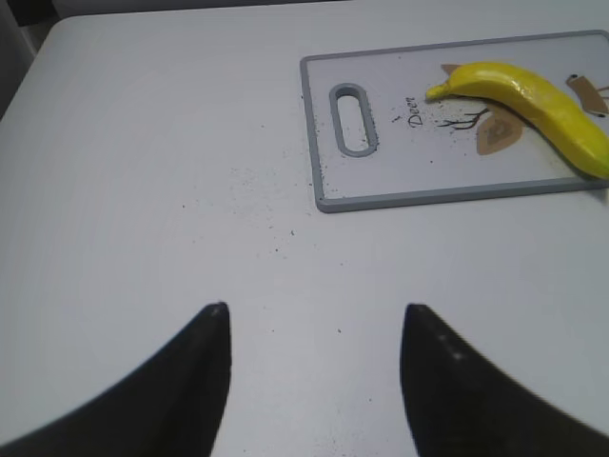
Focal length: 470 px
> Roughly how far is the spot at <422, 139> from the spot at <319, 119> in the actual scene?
Around 10.7 cm, point to point.
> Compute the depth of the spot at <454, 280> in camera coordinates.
I'd estimate 37.2 cm.
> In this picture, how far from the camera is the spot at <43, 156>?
It's roughly 47.3 cm from the lens.
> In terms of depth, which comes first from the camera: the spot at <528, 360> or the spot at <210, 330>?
Pretty sure it's the spot at <210, 330>.
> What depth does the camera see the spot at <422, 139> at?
I'd estimate 45.8 cm.
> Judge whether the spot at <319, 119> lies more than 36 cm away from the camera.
yes
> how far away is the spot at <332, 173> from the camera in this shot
The depth is 43.7 cm.
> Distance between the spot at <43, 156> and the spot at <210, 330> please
About 45.4 cm apart.
